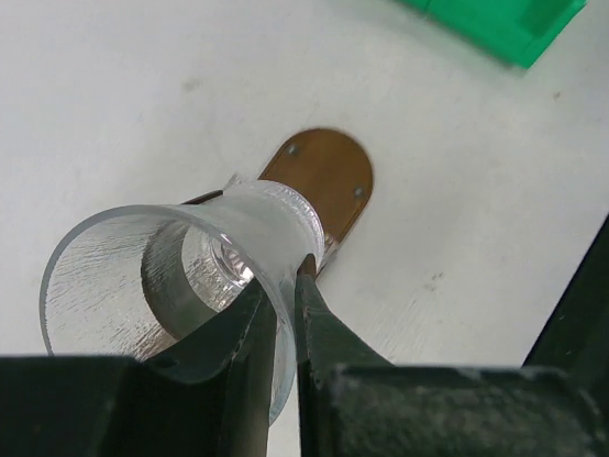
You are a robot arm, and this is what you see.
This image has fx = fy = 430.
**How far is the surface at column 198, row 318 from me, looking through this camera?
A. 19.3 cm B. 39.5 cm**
A

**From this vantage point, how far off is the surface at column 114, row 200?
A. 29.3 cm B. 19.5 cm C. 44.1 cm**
C

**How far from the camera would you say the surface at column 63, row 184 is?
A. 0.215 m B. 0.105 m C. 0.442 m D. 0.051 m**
C

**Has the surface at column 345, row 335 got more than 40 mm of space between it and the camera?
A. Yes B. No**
A

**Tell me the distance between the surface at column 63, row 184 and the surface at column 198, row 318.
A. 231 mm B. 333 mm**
B

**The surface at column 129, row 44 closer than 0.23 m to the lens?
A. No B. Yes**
A

